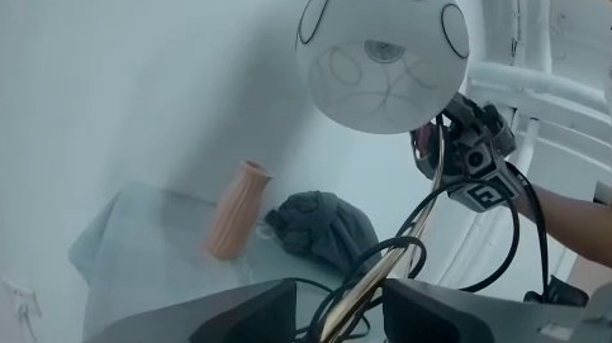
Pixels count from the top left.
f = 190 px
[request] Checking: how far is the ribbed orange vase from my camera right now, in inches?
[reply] ~8.1 in
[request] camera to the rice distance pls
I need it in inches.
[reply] not in frame
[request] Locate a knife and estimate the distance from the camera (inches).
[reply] knife not found
